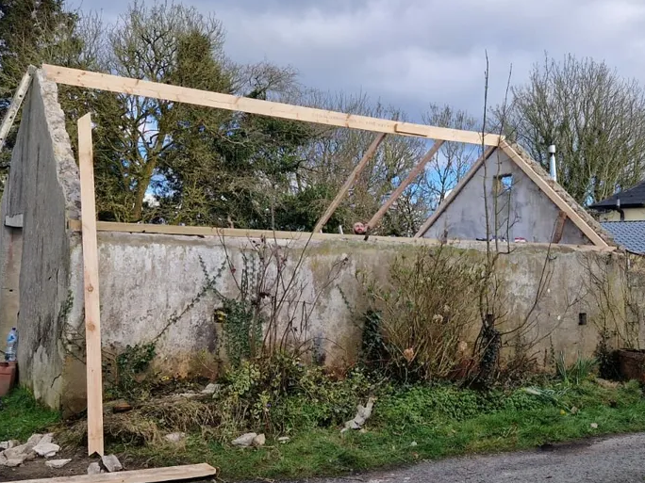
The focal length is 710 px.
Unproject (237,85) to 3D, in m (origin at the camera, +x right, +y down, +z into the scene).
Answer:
(-2.49, -4.66, 21.89)

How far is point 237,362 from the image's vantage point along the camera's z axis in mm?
7813

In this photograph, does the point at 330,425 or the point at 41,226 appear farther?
the point at 41,226

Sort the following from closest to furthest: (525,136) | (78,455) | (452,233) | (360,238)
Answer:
(78,455), (360,238), (452,233), (525,136)

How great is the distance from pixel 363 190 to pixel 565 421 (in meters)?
15.5

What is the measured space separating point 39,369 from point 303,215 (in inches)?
533

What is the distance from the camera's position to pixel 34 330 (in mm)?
8501

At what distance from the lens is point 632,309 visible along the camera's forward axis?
10.3 meters

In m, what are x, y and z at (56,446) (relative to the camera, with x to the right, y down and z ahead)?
(-2.24, 1.75, 6.41)

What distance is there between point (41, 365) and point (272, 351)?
242cm

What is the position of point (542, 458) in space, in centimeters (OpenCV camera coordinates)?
(207, 206, 651)

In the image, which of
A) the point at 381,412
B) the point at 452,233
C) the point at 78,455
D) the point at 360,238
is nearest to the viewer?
the point at 78,455

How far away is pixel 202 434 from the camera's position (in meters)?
6.66

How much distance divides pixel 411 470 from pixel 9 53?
20926mm

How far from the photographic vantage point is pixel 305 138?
75.0ft

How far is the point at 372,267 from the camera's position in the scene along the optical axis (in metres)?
8.83

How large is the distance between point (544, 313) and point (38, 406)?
636 cm

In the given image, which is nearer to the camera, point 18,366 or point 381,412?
point 381,412

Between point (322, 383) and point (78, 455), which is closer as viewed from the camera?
point (78, 455)

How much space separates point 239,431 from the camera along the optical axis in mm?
6800

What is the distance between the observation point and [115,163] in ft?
60.9

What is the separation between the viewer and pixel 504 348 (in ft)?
30.6

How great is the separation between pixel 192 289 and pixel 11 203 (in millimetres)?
4161
